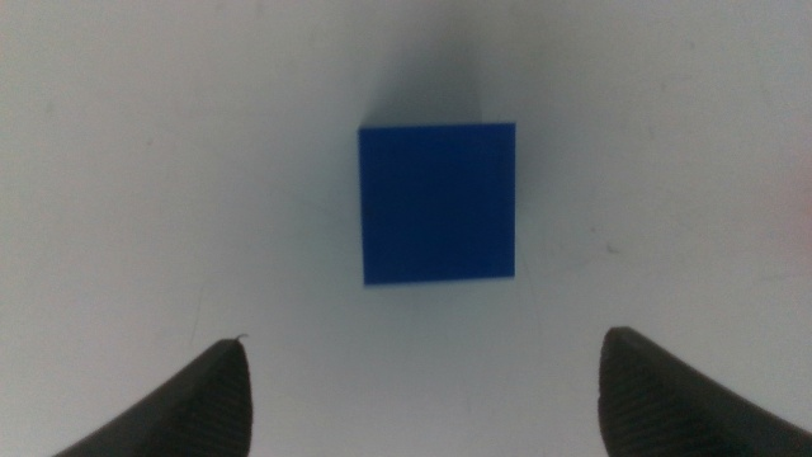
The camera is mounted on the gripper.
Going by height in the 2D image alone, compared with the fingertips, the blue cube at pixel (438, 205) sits higher.
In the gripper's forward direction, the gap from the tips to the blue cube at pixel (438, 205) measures 3.1 in.
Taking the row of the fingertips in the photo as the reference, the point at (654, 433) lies below it.
